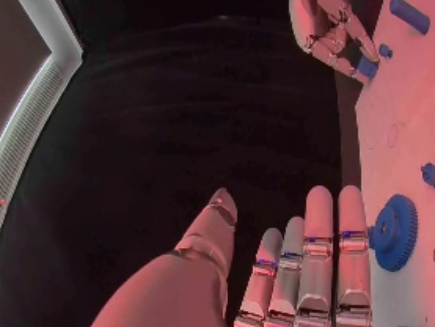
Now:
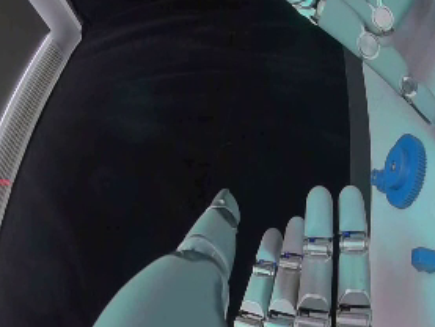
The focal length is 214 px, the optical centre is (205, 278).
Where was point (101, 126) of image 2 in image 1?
[97, 154]
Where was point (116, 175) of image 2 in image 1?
[111, 205]
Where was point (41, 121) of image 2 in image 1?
[40, 142]
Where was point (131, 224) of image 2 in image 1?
[123, 256]
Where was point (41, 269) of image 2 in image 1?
[34, 293]
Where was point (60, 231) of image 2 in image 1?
[54, 257]
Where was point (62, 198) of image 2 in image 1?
[56, 224]
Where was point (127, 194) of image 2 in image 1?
[121, 226]
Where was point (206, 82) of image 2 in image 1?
[202, 115]
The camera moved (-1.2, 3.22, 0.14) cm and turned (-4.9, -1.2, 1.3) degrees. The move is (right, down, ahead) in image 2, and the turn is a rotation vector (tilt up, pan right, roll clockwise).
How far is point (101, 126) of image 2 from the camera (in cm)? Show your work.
In image 1: (97, 154)
Lens distortion: too large to triangulate
Depth by eye ≈ 71.5 cm
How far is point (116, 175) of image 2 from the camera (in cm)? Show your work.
In image 1: (111, 205)
Lens distortion: too large to triangulate
Depth by eye ≈ 66.3 cm
